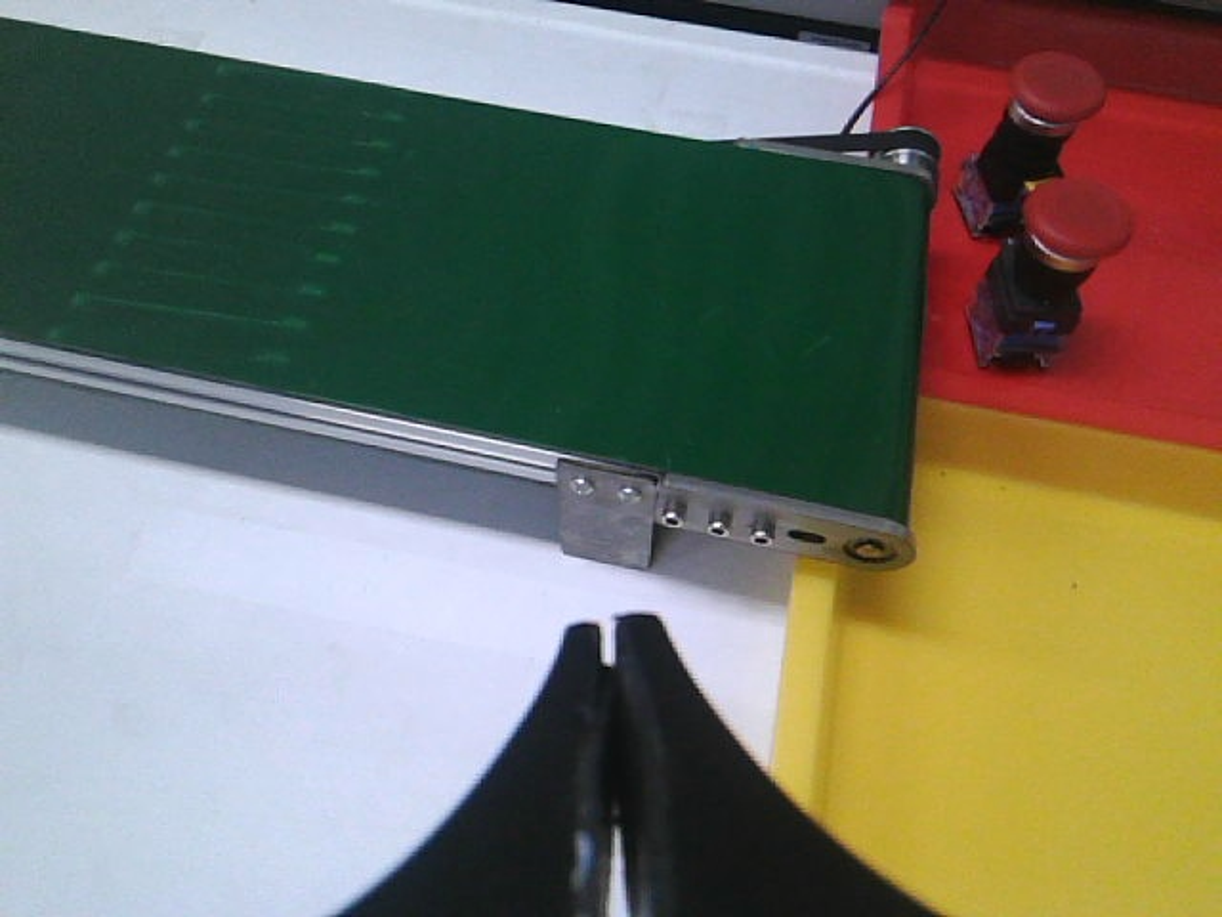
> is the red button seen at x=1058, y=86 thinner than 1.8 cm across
Nope.
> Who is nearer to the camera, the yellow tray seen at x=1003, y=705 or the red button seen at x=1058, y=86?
The yellow tray.
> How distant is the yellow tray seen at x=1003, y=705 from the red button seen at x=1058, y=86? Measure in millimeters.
243 mm.
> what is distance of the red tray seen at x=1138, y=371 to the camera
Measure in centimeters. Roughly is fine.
40 cm.
